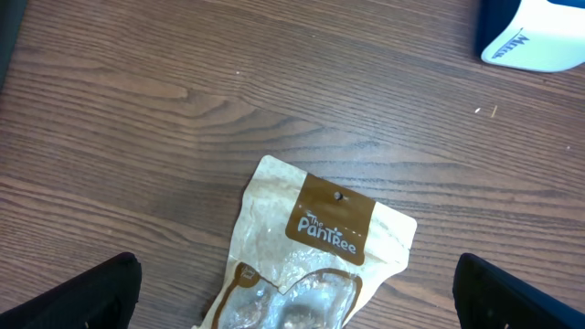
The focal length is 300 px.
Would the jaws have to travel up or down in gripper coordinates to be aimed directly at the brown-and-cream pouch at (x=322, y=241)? Move the gripper down.
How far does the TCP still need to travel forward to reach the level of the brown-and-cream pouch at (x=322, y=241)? About 0.123 m, forward only.
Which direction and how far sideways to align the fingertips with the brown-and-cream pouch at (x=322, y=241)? It's 0.024 m to the right.
